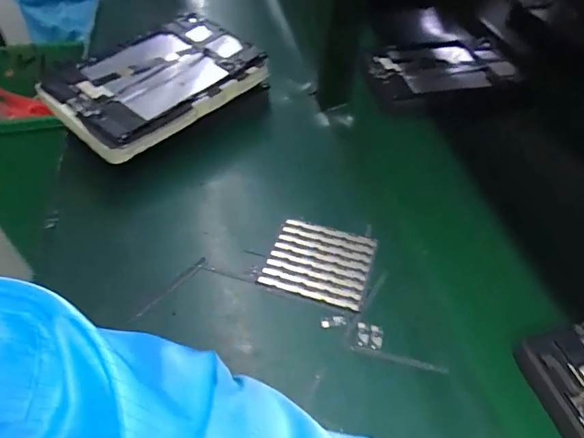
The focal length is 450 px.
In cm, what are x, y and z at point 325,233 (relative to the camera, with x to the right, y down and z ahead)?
(3.7, 1.6, 49.5)

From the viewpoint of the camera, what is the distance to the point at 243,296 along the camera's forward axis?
17.32 inches

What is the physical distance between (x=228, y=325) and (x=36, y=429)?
21.8cm

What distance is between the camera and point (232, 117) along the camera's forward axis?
615 mm

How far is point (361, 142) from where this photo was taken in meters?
0.714

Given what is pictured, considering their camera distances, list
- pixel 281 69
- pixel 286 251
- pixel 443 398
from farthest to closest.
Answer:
pixel 281 69, pixel 286 251, pixel 443 398

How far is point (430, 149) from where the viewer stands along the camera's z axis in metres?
0.817

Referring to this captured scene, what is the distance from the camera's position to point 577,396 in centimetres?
36.3

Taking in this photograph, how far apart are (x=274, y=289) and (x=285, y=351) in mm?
66

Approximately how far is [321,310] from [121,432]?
246mm

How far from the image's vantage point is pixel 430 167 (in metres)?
0.846

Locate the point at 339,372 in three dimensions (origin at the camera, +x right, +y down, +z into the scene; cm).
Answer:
(4.1, 13.3, 39.0)

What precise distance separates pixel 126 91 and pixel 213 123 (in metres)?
0.121

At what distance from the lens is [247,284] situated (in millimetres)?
448

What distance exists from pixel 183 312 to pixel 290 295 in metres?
0.104

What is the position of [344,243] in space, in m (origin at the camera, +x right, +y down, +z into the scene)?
(0.058, 0.027, 0.487)

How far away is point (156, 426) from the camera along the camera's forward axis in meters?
0.215

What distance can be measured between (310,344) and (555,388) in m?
0.206

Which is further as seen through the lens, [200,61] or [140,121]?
[200,61]

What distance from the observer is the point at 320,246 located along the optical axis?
0.484 meters

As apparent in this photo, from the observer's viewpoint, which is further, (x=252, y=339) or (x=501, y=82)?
(x=501, y=82)

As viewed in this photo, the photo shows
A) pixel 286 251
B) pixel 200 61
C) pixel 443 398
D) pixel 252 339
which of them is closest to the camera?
pixel 443 398
